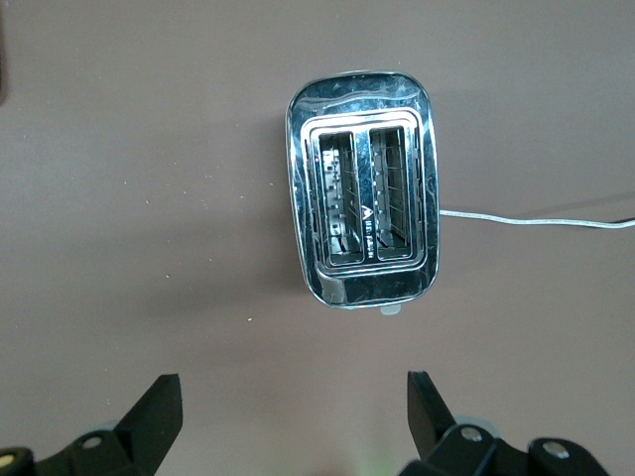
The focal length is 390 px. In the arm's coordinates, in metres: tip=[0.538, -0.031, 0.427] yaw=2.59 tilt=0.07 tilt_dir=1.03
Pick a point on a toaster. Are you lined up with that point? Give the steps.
Toaster: at (361, 188)
Going straight down, the gripper lands at: (307, 251)
Offset right in the picture ≈ 0.058 m
Offset up in the picture ≈ 0.068 m
Picture right, in the arm's axes = (cos(yaw), sin(yaw)) = (cos(2.59), sin(2.59)) = (-0.852, 0.524)
Picture up, in the arm's axes = (-sin(yaw), cos(yaw)) = (-0.524, -0.852)
Move = offset right * picture right + offset up * picture up = 0.058 * (-0.852, 0.524) + 0.068 * (-0.524, -0.852) = (-0.085, -0.028) m
Goal = tip + move = (0.538, -0.031) + (-0.085, -0.028) = (0.453, -0.059) m
Length of the move = sqrt((-0.085)^2 + (-0.028)^2) = 0.089 m
Lined up (within 0.02 m)? 0.089 >= 0.02, so no
